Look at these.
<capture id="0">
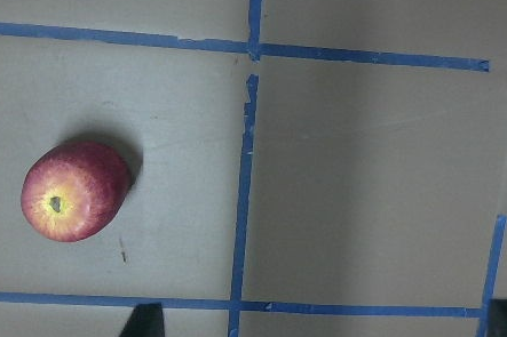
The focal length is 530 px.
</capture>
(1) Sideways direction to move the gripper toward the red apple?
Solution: left
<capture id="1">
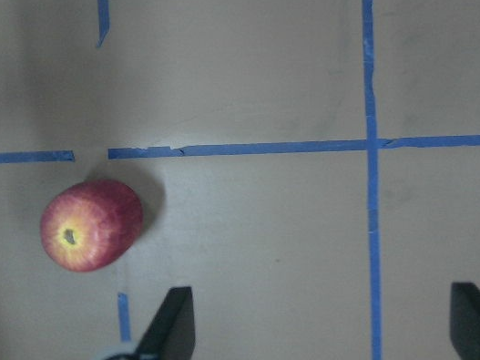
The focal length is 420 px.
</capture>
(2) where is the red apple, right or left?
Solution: left
